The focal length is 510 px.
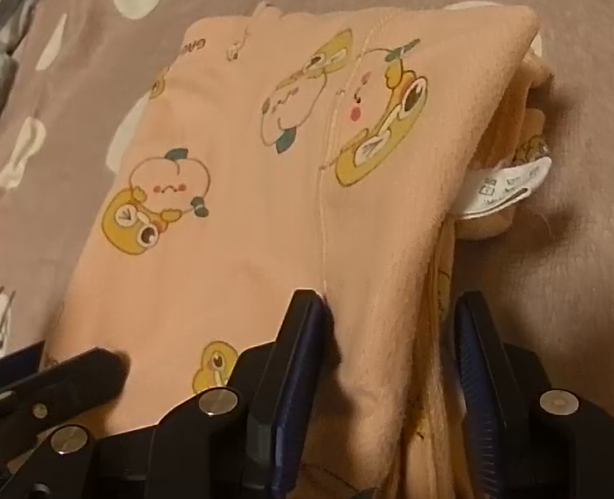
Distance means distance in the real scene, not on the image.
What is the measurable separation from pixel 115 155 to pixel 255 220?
18.3 cm

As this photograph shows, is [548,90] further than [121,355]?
No

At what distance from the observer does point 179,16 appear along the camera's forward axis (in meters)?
0.356

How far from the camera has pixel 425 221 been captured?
9.7cm

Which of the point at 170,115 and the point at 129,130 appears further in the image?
the point at 129,130

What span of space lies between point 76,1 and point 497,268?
0.486 m

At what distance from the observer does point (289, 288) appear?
0.145 m

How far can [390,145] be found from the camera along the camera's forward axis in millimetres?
112

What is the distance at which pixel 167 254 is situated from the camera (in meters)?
0.189

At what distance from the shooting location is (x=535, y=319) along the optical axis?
12.6cm

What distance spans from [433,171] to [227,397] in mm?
57

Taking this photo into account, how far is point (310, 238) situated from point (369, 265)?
3.6cm

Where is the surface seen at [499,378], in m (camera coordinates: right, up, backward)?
(0.032, -0.023, -0.081)

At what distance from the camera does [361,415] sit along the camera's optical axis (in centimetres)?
9.6

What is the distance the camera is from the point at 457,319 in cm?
10.6

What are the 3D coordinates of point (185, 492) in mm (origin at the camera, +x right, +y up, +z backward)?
(-18, -33, -64)

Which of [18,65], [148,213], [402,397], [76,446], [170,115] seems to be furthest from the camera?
[18,65]

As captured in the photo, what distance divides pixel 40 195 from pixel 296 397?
0.341 metres

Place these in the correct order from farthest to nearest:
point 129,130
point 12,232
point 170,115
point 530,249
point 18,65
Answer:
1. point 18,65
2. point 12,232
3. point 129,130
4. point 170,115
5. point 530,249

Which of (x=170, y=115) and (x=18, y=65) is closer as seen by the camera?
(x=170, y=115)

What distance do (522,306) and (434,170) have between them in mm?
55

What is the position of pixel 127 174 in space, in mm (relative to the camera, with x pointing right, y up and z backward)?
(-79, 31, -214)

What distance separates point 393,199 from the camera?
10.3cm
